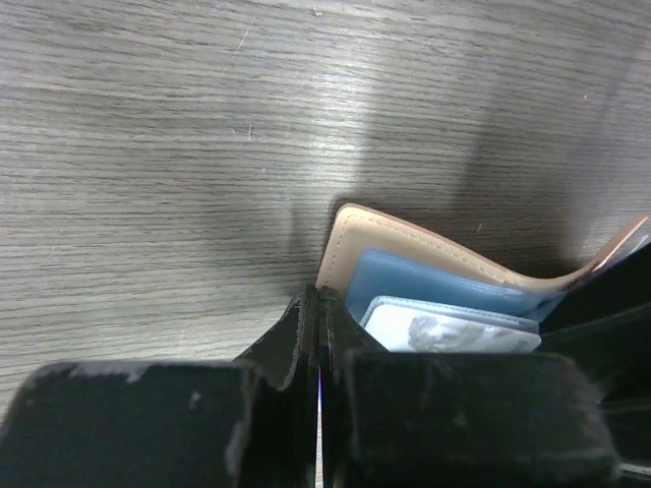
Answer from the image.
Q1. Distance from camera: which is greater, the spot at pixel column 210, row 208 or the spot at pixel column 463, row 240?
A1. spot at pixel column 463, row 240

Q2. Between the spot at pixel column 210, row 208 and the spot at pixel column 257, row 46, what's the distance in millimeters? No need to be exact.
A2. 48

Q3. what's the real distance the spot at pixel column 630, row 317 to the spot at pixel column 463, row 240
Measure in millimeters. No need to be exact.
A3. 67

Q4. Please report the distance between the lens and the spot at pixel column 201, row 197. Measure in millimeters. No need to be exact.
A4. 118

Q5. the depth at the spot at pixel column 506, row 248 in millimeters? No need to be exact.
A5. 180

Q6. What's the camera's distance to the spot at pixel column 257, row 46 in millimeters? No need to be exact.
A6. 103

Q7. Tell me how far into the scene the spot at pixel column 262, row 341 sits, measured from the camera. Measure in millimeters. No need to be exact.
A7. 91

